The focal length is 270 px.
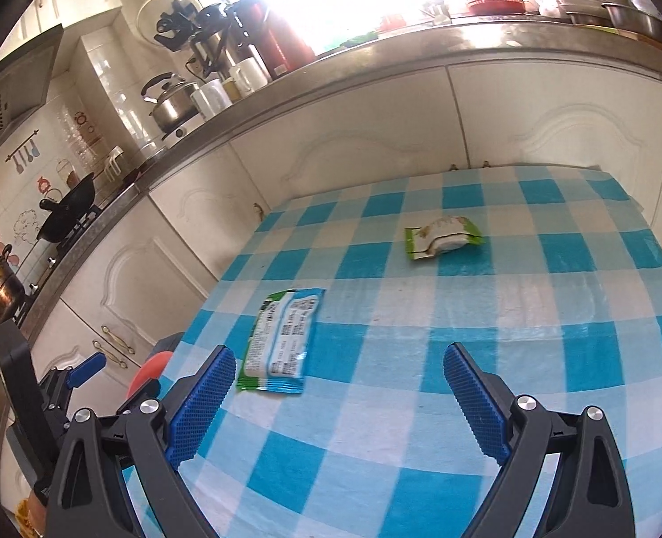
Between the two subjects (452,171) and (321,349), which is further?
(452,171)

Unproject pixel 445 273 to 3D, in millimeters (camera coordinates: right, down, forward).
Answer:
(108, 4, 245)

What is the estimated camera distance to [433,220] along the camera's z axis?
307 millimetres

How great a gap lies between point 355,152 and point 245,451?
1.387 feet

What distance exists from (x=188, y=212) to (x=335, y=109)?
52.1cm

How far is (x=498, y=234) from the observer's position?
250 millimetres

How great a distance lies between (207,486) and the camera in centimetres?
16.8

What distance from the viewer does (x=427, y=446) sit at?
0.145m

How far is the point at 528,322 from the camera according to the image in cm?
17.2

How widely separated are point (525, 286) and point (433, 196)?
0.187 meters

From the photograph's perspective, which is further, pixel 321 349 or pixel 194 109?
pixel 194 109

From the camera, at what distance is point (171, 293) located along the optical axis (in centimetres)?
76.5

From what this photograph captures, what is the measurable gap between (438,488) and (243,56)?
3.305 feet

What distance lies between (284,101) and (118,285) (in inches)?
25.96

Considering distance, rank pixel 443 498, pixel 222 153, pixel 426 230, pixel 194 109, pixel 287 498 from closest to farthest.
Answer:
1. pixel 443 498
2. pixel 287 498
3. pixel 426 230
4. pixel 222 153
5. pixel 194 109

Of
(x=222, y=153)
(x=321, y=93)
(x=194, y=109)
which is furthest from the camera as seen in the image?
(x=194, y=109)

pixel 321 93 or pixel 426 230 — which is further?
pixel 321 93

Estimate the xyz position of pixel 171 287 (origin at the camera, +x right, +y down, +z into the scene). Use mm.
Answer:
(-509, 57, 766)

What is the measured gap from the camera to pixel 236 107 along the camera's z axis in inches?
15.07

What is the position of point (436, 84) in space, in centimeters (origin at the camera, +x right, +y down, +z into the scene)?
(13.8, -24.7, 28.5)

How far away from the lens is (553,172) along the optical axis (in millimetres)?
272

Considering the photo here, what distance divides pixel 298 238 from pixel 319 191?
0.468 feet

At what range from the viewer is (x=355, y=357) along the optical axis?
22.0 cm
